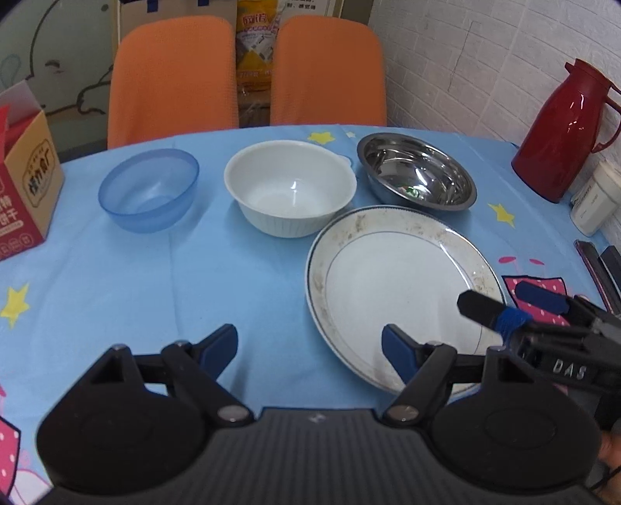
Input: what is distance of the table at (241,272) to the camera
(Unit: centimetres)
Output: 22.8cm
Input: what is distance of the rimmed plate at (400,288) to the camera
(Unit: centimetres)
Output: 24.3cm
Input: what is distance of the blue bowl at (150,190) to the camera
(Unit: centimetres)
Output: 26.3cm
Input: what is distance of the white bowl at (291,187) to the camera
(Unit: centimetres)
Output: 29.2cm
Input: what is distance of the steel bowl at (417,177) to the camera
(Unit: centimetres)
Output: 32.6cm
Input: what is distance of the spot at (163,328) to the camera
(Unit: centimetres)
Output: 18.5cm
